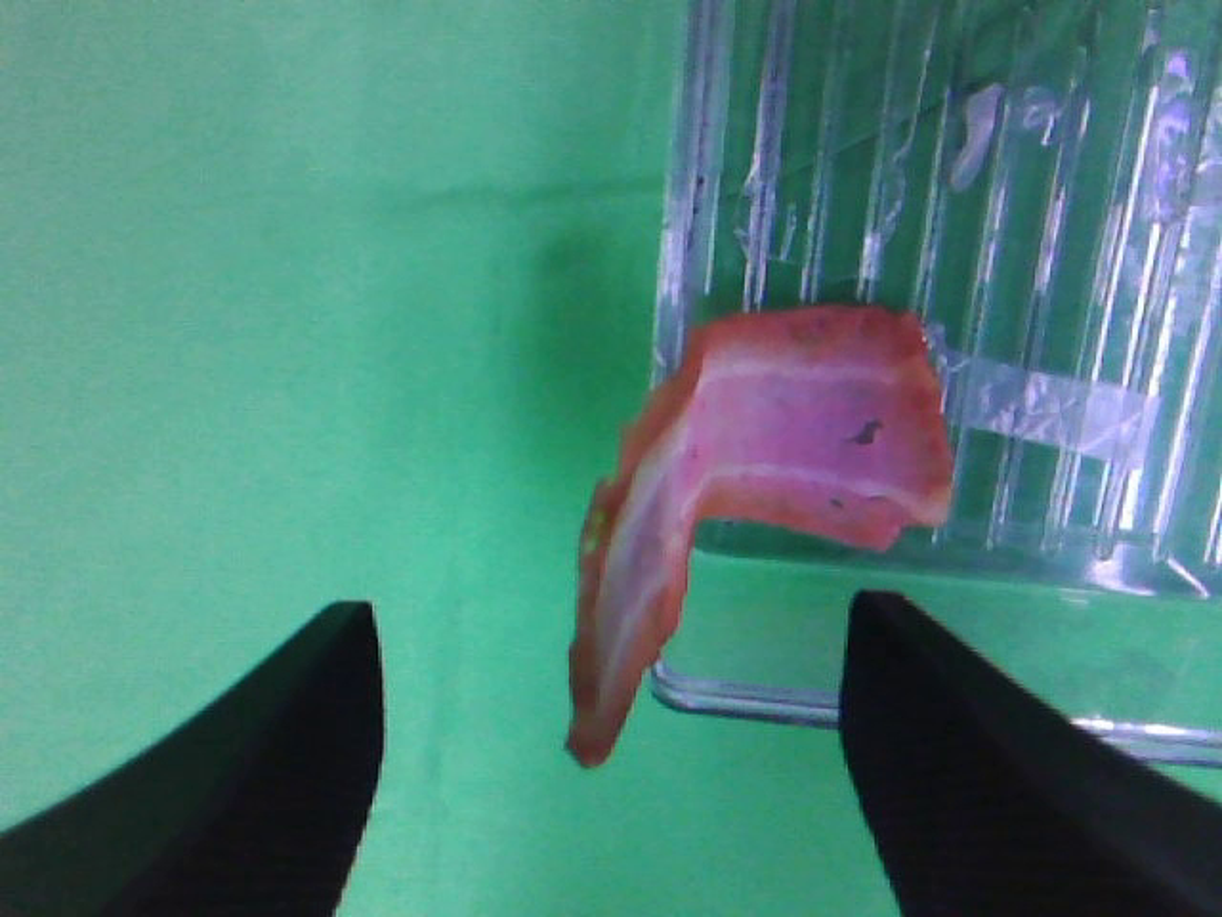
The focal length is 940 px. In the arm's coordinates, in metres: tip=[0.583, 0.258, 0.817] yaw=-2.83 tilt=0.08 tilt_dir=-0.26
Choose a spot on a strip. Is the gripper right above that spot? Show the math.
Strip: pixel (795, 419)
Where the gripper would land: (606, 664)
Error right in the image ≈ 0.033 m
Error up in the image ≈ 0.009 m
Image right, in the arm's axes = (cos(yaw), sin(yaw)) = (cos(-2.83), sin(-2.83)) = (-0.952, -0.307)
Image up, in the arm's axes = (-sin(yaw), cos(yaw)) = (0.307, -0.952)
Move = error right × image right + error up × image up = 0.033 × (-0.952, -0.307) + 0.009 × (0.307, -0.952) = (-0.029, -0.019) m
New position = tip + move = (0.583, 0.258) + (-0.029, -0.019) = (0.554, 0.239) m
Distance to move = √((-0.029)² + (-0.019)²) = 0.035 m
Lined up (within 0.02 m)? 0.035 ≥ 0.02, so no
